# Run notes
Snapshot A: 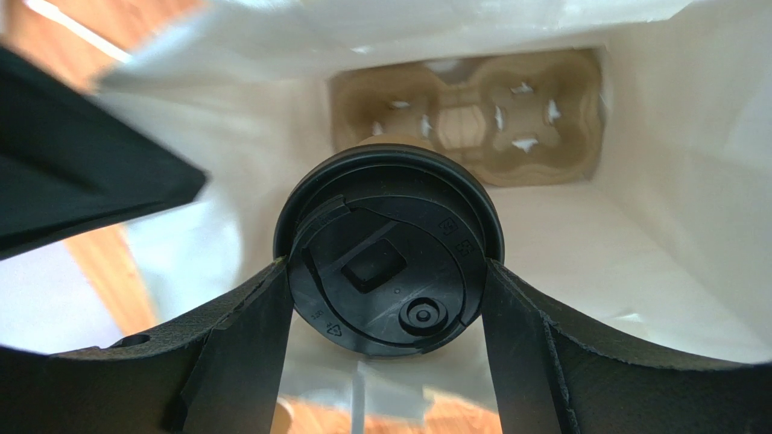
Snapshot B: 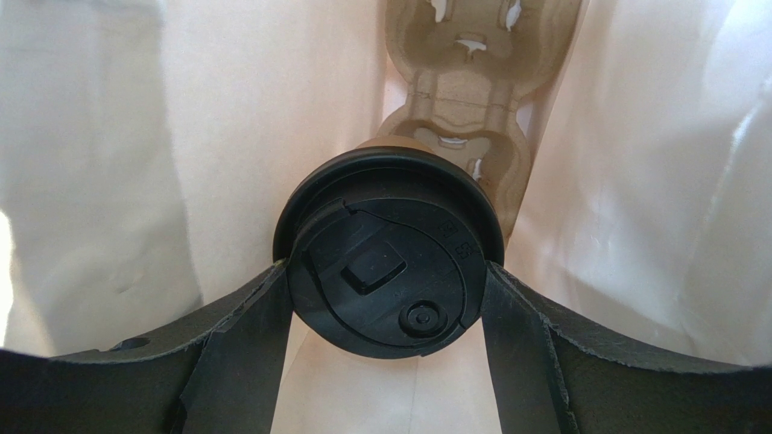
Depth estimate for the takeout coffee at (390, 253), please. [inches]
5.3
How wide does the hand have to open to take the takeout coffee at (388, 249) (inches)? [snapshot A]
3.0
